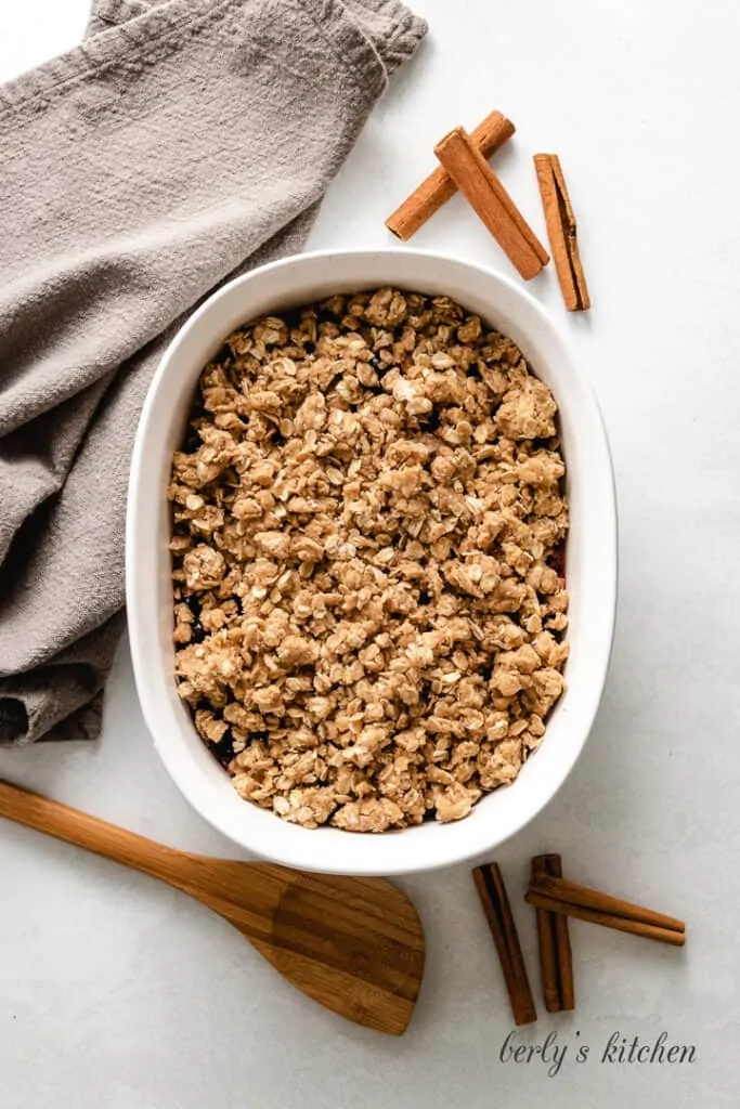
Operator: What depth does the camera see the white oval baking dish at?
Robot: 74.5 cm
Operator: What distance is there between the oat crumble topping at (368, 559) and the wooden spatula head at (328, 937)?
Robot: 21.3 cm
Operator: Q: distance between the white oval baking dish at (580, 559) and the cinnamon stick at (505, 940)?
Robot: 21.9 cm
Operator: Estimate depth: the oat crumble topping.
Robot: 74.6 cm
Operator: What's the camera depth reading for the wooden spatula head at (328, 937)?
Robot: 83.4 cm
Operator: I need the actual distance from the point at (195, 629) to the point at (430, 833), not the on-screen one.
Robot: 14.2 cm
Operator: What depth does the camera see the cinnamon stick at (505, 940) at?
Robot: 83.9 cm
